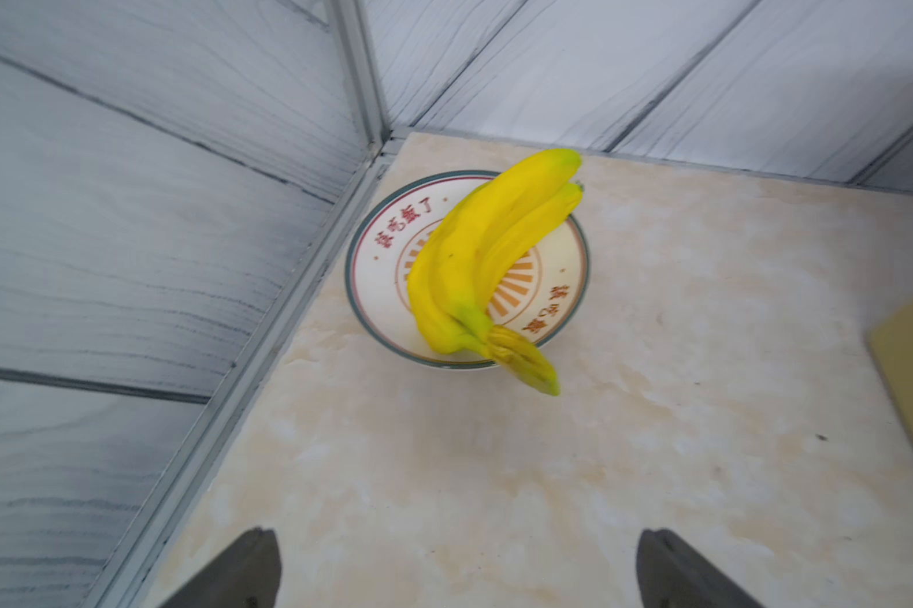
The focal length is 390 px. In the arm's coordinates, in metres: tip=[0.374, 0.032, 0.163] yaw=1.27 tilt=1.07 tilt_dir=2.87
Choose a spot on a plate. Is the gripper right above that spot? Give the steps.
Plate: pixel (366, 254)
Going straight down, the gripper lands at: (460, 578)
Offset right in the image ≈ -0.075 m
Offset up in the image ≈ 0.222 m
Image right, in the arm's axes = (cos(yaw), sin(yaw)) = (cos(1.27), sin(1.27)) = (0.296, 0.955)
Image up, in the arm's axes = (-sin(yaw), cos(yaw)) = (-0.955, 0.296)
Move = offset right × image right + offset up × image up = -0.075 × (0.296, 0.955) + 0.222 × (-0.955, 0.296) = (-0.234, -0.006) m
New position = tip + move = (0.374, 0.032) + (-0.234, -0.006) = (0.140, 0.026) m
Length of the move = √((-0.234)² + (-0.006)²) = 0.234 m
Lined up (within 0.02 m)? 0.234 ≥ 0.02, so no
